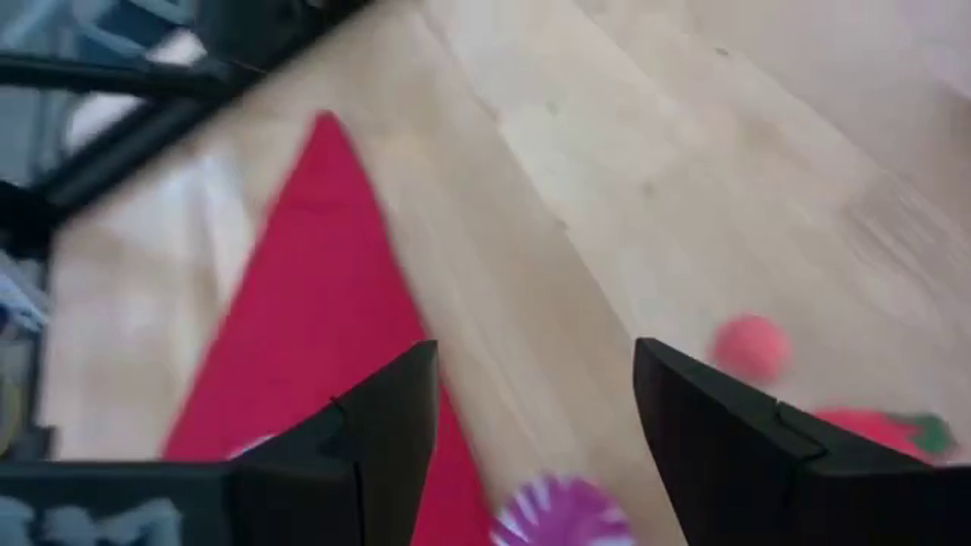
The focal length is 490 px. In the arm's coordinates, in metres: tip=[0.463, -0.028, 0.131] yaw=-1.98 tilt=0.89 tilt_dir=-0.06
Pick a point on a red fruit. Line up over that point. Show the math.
Red fruit: pixel (750, 349)
Going straight down, the gripper lands at: (629, 440)
Gap right in the picture ≈ 0.054 m
Gap up in the picture ≈ 0.030 m
Picture right, in the arm's axes = (cos(yaw), sin(yaw)) = (cos(-1.98), sin(-1.98)) = (-0.398, -0.917)
Picture up, in the arm's axes = (-sin(yaw), cos(yaw)) = (0.917, -0.398)
Move = gap right × picture right + gap up × picture up = 0.054 × (-0.398, -0.917) + 0.030 × (0.917, -0.398) = (0.006, -0.061) m
Goal = tip + move = (0.463, -0.028) + (0.006, -0.061) = (0.469, -0.089) m
Length of the move = √(0.006² + (-0.061)²) = 0.061 m
Already lined up (within 0.02 m)? 0.061 ≥ 0.02, so no
